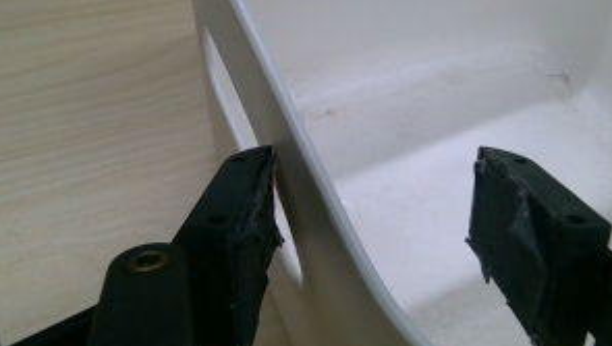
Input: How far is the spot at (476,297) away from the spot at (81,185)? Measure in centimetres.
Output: 19.4 cm
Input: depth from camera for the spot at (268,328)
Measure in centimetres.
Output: 19.9 cm
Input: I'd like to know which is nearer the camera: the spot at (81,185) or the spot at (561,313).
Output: the spot at (561,313)
